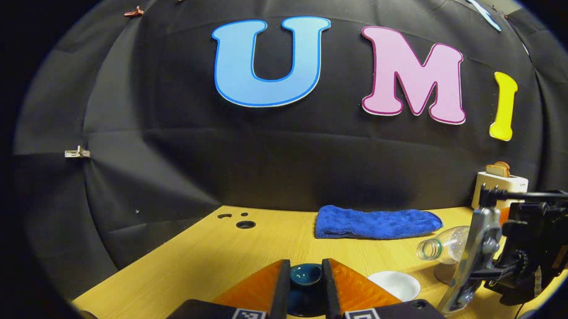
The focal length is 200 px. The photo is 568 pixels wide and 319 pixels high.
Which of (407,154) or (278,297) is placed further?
(407,154)

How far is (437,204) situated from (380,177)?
0.272 m

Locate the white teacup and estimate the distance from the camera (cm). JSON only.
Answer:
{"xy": [395, 284], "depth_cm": 21.5}

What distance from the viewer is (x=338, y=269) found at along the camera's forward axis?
0.369 feet

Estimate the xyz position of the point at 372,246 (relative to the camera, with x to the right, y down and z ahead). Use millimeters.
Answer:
(199, 227, 384)

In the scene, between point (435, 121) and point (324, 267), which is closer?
point (324, 267)

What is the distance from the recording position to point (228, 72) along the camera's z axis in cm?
47.5

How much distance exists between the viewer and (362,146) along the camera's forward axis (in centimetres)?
51.7

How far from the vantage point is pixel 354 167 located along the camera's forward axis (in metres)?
0.540

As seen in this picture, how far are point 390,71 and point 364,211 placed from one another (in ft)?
1.608

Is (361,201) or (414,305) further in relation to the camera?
(361,201)

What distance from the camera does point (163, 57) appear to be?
480mm

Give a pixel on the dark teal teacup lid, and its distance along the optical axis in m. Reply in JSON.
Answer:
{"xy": [305, 276], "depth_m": 0.117}

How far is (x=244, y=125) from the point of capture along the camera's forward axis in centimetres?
53.7

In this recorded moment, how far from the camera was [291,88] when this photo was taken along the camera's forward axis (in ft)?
1.579

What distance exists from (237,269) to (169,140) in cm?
47.7

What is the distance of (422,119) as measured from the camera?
45.9 cm

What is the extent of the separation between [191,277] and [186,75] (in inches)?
22.70

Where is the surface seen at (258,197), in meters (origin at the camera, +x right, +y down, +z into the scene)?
(-0.083, 0.138, 0.633)

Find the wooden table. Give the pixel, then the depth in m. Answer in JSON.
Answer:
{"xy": [215, 265], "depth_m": 0.319}

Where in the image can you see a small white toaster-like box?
[499,181]

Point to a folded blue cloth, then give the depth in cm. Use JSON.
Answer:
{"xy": [376, 222], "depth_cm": 50.2}
